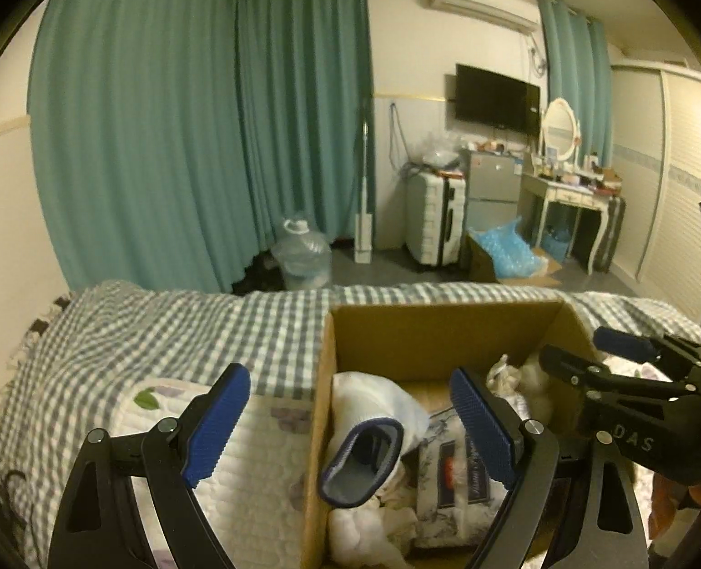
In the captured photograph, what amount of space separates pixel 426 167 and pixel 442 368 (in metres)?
1.68

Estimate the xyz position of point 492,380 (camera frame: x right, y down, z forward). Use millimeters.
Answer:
(122, 81, 208)

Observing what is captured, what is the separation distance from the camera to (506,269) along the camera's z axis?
1.31m

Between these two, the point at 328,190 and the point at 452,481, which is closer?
the point at 452,481

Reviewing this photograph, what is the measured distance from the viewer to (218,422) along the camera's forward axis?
0.266 feet

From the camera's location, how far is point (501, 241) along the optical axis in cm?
135.8

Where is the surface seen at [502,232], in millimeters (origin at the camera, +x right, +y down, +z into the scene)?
(832, -293, 1363)

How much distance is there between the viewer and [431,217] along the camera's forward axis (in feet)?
5.22

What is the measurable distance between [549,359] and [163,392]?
1.054 ft

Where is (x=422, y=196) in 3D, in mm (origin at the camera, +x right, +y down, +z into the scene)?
(428, -526, 1582)

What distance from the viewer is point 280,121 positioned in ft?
5.50

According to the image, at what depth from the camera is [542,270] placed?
1319 millimetres

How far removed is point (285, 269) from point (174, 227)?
2.087 feet

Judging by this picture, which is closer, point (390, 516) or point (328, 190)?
point (390, 516)

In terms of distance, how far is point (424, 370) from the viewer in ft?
0.83

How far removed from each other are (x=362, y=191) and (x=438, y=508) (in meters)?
1.90

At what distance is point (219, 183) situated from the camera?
140.6 cm

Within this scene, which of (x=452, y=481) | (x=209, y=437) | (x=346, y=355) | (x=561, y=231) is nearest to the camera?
(x=209, y=437)

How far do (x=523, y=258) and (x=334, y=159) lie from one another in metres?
1.40

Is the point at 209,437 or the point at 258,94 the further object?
the point at 258,94

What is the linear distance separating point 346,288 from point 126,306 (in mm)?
399

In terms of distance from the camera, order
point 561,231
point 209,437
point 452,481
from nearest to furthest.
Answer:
point 209,437
point 452,481
point 561,231

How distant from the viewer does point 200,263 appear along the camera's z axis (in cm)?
124.9
